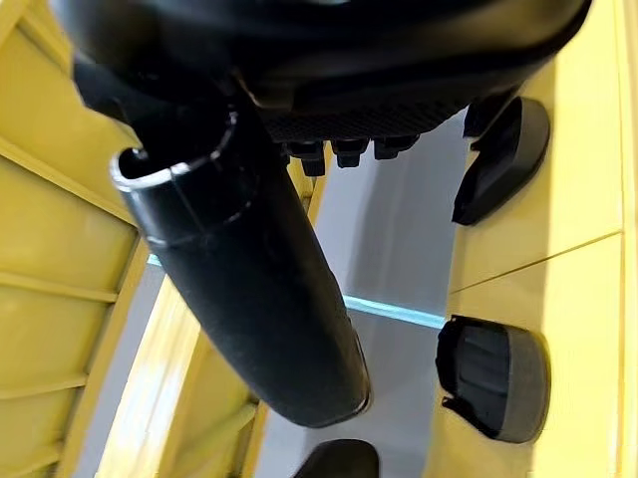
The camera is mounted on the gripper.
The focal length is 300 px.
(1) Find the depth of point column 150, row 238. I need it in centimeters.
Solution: 5.7 cm.
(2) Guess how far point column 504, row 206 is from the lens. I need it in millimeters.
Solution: 526 mm.
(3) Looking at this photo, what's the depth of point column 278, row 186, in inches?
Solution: 2.4 in.
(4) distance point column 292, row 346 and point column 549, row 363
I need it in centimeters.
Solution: 40.7 cm.
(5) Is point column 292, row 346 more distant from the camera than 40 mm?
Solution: Yep.
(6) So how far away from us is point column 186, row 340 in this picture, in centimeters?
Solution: 26.9 cm.
